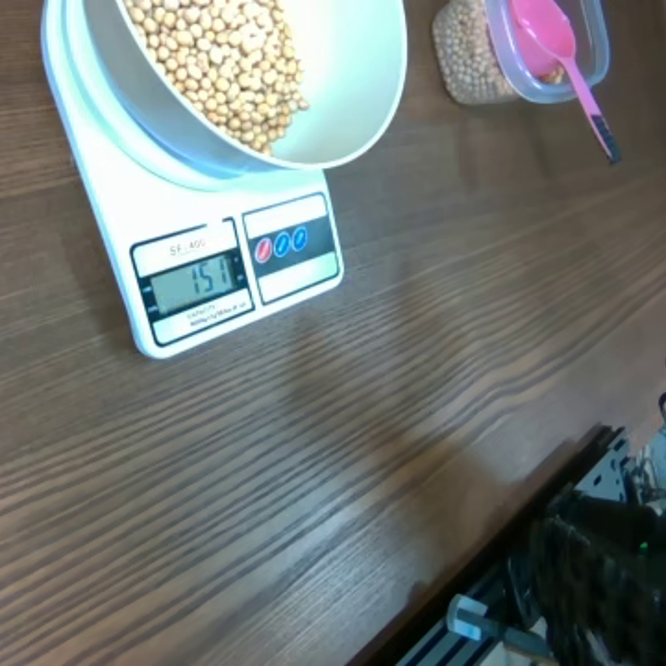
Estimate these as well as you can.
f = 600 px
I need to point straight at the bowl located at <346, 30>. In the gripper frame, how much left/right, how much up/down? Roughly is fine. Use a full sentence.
The sideways and vertical offset from the gripper's axis to the bowl located at <346, 30> is 4 cm to the right and 8 cm up.
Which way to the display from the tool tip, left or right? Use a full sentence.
In this image, the display sits on the gripper's left.
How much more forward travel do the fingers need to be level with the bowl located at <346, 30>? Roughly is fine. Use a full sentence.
Ignoring sideways offset, the bowl located at <346, 30> is ahead of the fingertips along the approach axis by 30 cm.
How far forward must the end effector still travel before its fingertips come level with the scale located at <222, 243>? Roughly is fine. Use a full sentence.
The approach-axis offset between the TCP and the scale is 25 cm.
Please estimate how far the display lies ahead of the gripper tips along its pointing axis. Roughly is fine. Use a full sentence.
Ignoring sideways offset, the display is ahead of the fingertips along the approach axis by 23 cm.
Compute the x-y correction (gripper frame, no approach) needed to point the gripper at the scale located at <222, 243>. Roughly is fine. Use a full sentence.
To line the gripper up with the scale located at <222, 243> in its own frame, it should move 2 cm to the left and 3 cm down.
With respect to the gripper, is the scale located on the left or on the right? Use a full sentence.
Relative to the gripper, the scale is on the left.
